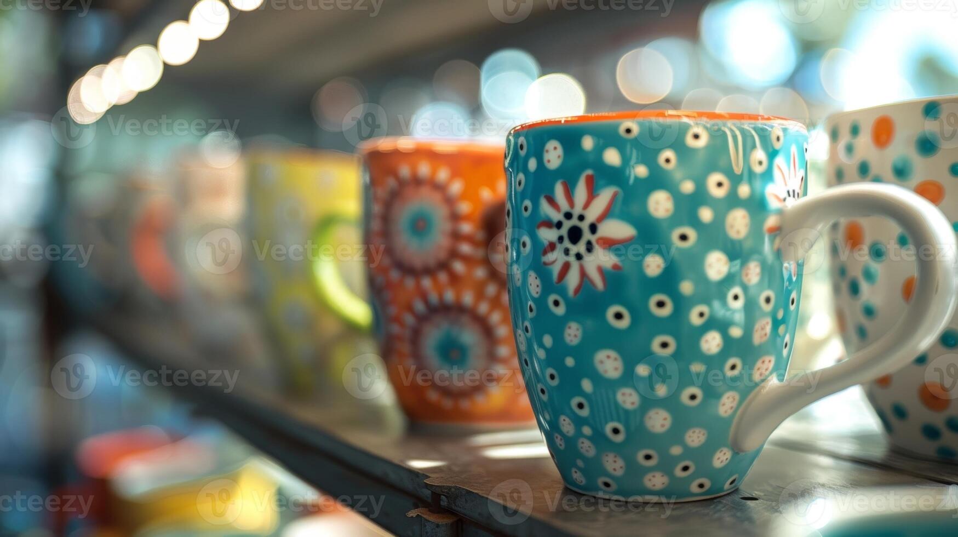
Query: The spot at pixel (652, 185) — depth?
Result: Looks like 293 mm.
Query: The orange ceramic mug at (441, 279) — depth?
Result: Looks like 378 mm.
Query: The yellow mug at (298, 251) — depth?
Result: Looks like 451 mm.
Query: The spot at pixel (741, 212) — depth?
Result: Looks like 293 mm.
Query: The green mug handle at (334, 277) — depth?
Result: Looks like 444 mm.
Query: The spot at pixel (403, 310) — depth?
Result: Looks like 384 mm.
